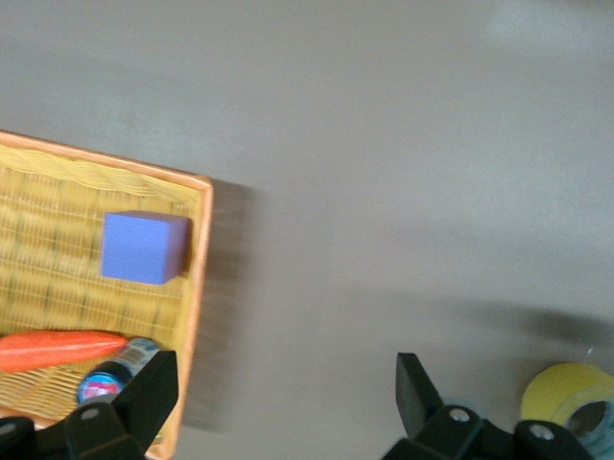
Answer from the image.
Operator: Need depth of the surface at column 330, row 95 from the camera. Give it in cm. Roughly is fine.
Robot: 39 cm
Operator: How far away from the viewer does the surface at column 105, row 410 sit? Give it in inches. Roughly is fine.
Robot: 4 in
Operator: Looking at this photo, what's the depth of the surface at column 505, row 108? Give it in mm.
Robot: 385 mm
